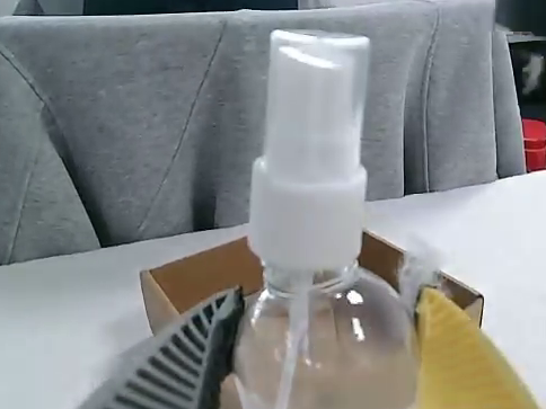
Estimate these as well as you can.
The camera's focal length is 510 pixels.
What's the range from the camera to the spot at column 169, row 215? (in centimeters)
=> around 51.2 centimeters
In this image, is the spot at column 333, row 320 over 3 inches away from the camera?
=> yes
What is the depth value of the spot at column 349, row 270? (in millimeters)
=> around 104 millimeters
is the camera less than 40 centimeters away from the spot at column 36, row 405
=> yes
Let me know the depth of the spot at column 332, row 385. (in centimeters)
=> around 10.3 centimeters
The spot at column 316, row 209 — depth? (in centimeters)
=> around 9.4 centimeters
